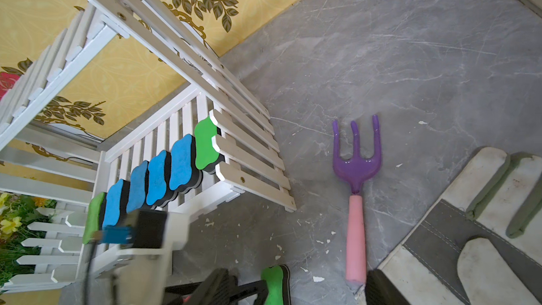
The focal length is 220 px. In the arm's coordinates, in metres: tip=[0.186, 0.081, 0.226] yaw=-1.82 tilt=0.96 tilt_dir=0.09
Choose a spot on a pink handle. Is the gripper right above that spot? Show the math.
Pink handle: at (356, 241)
Where the gripper would land: (371, 268)
Offset right in the image ≈ -0.012 m
Offset up in the image ≈ 0.030 m
Image right, in the arm's axes = (cos(yaw), sin(yaw)) = (cos(-1.82), sin(-1.82)) = (-0.247, -0.969)
Image up, in the arm's axes = (-sin(yaw), cos(yaw)) = (0.969, -0.247)
Move = offset right * image right + offset up * image up = -0.012 * (-0.247, -0.969) + 0.030 * (0.969, -0.247) = (0.032, 0.004) m
Goal = tip + move = (0.186, 0.081) + (0.032, 0.004) = (0.218, 0.085) m
Distance to move = sqrt(0.032^2 + 0.004^2) = 0.032 m
Lined up (within 0.02 m)? 0.032 >= 0.02, so no
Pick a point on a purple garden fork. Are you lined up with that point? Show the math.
Purple garden fork: at (356, 170)
Where the gripper would land: (371, 268)
Offset right in the image ≈ -0.002 m
Offset up in the image ≈ 0.123 m
Image right, in the arm's axes = (cos(yaw), sin(yaw)) = (cos(-1.82), sin(-1.82)) = (-0.247, -0.969)
Image up, in the arm's axes = (-sin(yaw), cos(yaw)) = (0.969, -0.247)
Move = offset right * image right + offset up * image up = -0.002 * (-0.247, -0.969) + 0.123 * (0.969, -0.247) = (0.120, -0.028) m
Goal = tip + move = (0.186, 0.081) + (0.120, -0.028) = (0.306, 0.053) m
Distance to move = sqrt(0.120^2 + (-0.028)^2) = 0.123 m
Lined up (within 0.02 m)? 0.123 >= 0.02, so no
